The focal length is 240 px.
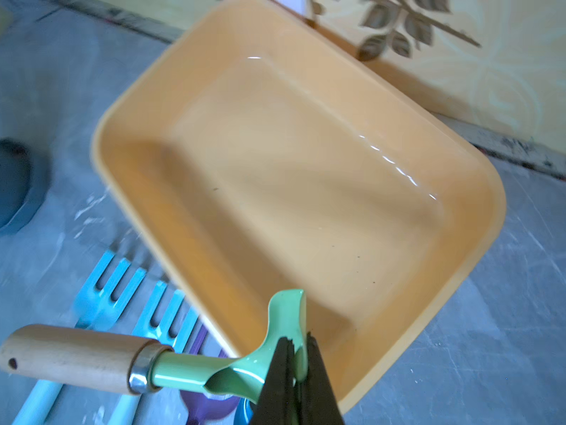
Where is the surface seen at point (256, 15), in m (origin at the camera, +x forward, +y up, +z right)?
(0.273, 0.208, -0.030)

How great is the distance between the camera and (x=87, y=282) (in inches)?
11.90

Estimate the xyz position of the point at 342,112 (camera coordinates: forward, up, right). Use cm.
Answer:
(28.4, 11.1, 7.2)

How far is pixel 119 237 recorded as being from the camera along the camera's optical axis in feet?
1.024

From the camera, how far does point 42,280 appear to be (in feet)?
1.047

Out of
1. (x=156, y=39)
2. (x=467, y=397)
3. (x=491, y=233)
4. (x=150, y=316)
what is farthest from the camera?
(x=156, y=39)

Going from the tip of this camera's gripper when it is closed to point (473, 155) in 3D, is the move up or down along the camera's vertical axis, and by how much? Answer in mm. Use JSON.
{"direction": "up", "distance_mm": 97}

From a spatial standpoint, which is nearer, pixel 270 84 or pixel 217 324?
pixel 217 324

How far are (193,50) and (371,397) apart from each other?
0.398m

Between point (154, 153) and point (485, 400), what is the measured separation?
427 millimetres

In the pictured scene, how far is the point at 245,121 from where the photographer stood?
0.310m

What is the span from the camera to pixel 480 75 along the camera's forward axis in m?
0.235

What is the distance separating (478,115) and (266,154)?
0.813 ft

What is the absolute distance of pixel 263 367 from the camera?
8.4 cm

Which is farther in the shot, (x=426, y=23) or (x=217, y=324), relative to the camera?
(x=426, y=23)

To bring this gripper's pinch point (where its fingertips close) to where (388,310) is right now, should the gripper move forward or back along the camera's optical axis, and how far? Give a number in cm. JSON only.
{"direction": "forward", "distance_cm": 13.4}

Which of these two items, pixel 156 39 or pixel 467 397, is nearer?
pixel 467 397

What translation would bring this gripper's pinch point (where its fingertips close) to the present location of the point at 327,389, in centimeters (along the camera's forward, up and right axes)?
(-2.9, 0.5, 0.8)

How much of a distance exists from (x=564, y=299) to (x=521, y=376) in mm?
79

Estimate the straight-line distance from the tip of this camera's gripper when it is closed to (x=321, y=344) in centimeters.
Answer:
16.4

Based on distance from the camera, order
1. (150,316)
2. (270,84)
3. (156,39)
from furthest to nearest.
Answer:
(156,39) → (270,84) → (150,316)

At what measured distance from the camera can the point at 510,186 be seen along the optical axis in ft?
0.810

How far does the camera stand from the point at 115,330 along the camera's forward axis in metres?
0.281

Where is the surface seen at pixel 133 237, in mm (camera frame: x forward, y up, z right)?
(309, -30, -189)

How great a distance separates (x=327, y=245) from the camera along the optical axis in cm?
25.8

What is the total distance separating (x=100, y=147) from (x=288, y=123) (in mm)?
205

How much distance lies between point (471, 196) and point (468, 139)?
9.1 cm
